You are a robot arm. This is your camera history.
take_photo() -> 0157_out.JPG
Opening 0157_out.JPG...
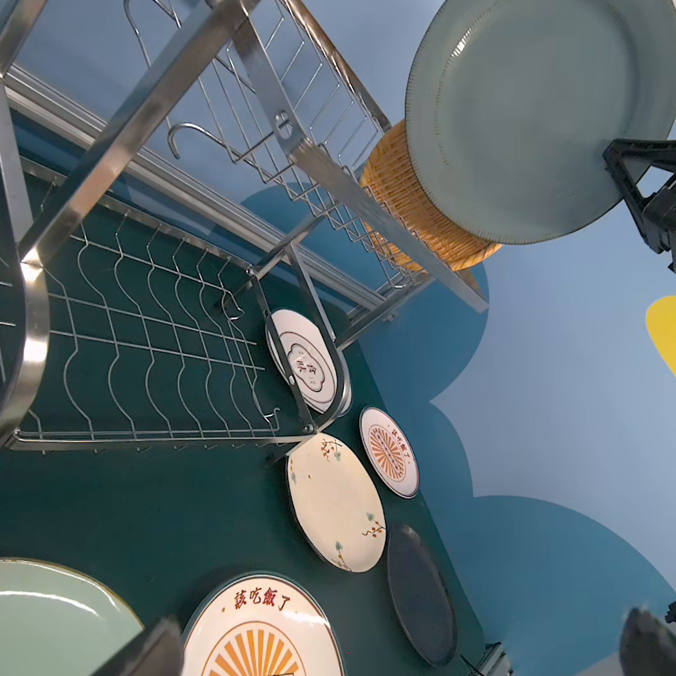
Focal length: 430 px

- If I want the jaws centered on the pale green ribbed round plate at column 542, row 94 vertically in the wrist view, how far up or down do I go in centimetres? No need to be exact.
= up by 12
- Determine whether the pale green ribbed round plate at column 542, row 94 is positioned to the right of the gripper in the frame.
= Yes
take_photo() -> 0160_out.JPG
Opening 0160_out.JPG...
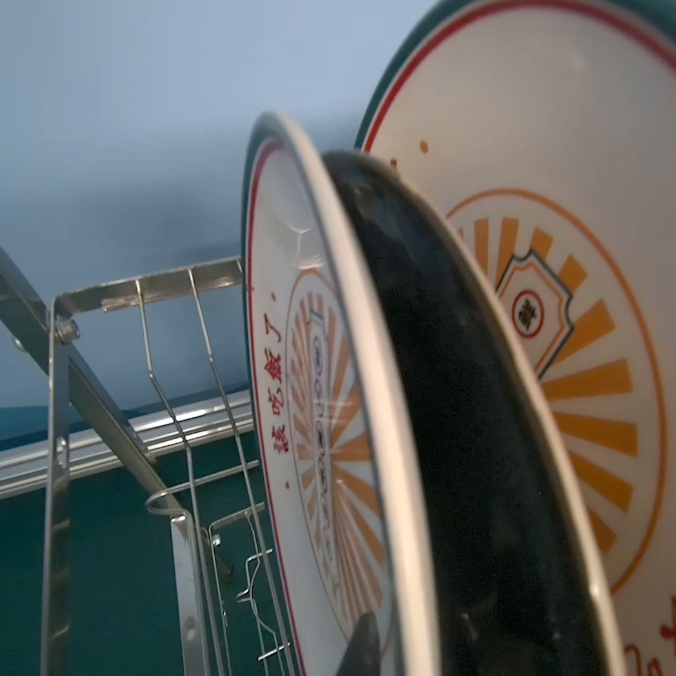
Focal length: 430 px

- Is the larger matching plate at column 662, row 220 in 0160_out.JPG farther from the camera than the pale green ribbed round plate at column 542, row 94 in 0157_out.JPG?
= No
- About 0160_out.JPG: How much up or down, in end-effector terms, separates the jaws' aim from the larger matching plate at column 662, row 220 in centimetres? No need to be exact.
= up by 8
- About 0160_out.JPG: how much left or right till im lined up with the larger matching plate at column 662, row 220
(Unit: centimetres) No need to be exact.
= right by 5
